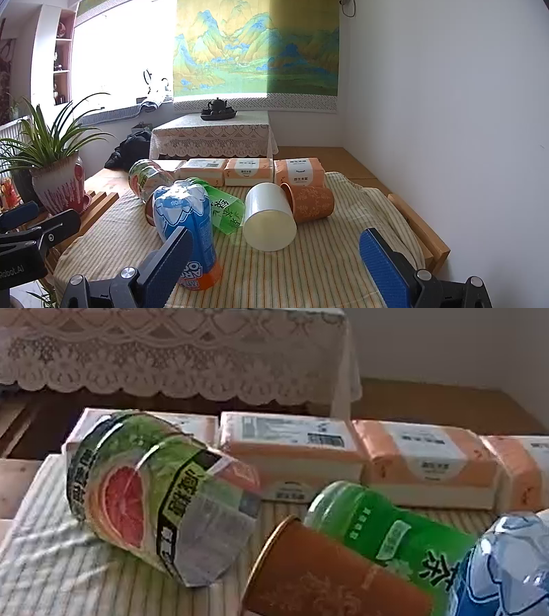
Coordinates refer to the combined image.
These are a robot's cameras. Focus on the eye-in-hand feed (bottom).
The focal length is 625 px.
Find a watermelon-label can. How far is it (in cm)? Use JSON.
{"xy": [158, 493], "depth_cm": 34.2}
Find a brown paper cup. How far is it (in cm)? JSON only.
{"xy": [331, 606], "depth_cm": 28.5}
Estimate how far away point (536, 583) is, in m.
0.190
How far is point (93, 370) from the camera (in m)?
1.125
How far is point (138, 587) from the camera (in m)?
0.369
